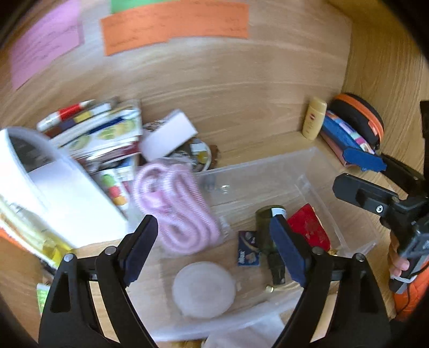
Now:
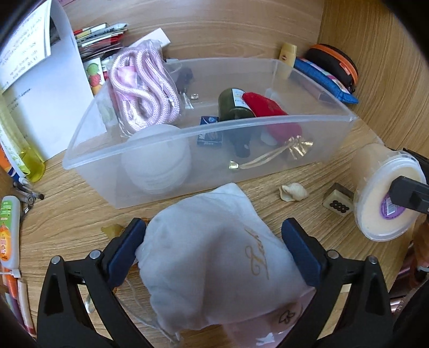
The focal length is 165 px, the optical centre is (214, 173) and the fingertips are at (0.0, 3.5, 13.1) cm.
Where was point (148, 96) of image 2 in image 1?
[185, 225]
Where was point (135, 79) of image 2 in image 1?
[167, 206]
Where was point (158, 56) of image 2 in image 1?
[190, 177]
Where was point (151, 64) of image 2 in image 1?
[182, 188]
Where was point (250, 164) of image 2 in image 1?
[284, 288]
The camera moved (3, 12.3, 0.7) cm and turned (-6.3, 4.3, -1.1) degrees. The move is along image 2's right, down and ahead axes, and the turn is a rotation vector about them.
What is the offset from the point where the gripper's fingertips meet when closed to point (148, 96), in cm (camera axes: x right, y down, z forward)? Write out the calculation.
Match in image 1: (185, 225)
Lens distortion: too large to triangulate
Estimated depth ≈ 16.2 cm
Right of the camera ≈ -7.5 cm
Down from the camera ≈ -8.7 cm
From the fingertips = (right, down, depth) - fingertips = (-7.5, -8.7, 16.2) - (0.0, 3.5, 13.1) = (-7.5, -12.2, 3.1) cm
Would the fingertips close on that exact spot? no
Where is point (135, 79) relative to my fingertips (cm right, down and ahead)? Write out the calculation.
Match in image 1: (167, 206)
Lens distortion: too large to triangulate
Estimated depth ≈ 15.1 cm
Right of the camera ≈ -9.0 cm
Down from the camera ≈ -10.7 cm
From the fingertips = (right, down, depth) - fingertips = (-9.0, -10.7, 15.1) - (0.0, 3.5, 13.1) = (-9.0, -14.2, 2.0) cm
Would the fingertips close on that exact spot? no
